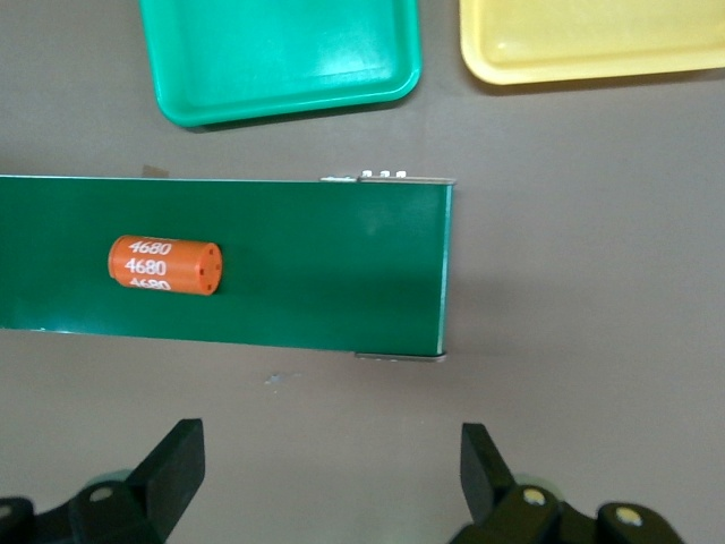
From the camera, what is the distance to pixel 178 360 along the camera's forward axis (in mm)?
498

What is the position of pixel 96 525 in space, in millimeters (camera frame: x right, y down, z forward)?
(-59, 55, 95)

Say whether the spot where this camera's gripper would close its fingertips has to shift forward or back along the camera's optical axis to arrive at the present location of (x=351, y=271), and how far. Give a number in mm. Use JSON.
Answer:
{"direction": "forward", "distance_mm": 221}

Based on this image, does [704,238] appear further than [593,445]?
No

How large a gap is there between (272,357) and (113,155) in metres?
0.273

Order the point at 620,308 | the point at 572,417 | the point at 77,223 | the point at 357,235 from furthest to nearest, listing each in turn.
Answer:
the point at 572,417 > the point at 620,308 > the point at 77,223 > the point at 357,235

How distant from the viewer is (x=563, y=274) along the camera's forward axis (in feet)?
1.419

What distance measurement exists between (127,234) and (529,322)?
39.8 centimetres

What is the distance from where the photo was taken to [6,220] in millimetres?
410

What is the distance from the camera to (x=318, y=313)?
15.51 inches

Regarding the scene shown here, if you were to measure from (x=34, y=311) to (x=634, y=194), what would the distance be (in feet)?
1.930

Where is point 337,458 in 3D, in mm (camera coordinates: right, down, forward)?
(-33, 211, 501)

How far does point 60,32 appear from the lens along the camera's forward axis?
1.441ft

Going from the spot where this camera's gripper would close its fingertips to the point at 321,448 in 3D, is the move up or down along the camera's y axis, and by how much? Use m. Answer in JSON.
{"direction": "down", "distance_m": 0.140}

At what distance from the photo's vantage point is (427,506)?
50.1 centimetres

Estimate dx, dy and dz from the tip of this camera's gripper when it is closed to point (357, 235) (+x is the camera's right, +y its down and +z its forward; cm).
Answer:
(0.4, -9.3, 21.4)

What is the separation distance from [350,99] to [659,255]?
1.083 feet

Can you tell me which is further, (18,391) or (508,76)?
(18,391)

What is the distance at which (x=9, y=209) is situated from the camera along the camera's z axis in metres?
0.407

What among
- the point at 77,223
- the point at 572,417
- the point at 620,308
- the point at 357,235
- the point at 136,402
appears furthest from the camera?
the point at 136,402

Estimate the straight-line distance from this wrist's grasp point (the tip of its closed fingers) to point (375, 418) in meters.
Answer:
0.338

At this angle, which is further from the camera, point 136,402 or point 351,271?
point 136,402

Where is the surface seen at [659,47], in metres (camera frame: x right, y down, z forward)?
(0.260, -0.200, 0.384)

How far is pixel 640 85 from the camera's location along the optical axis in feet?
1.283

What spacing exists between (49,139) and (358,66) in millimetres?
339

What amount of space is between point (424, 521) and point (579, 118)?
1.517 ft

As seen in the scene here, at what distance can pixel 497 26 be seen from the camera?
39.3cm
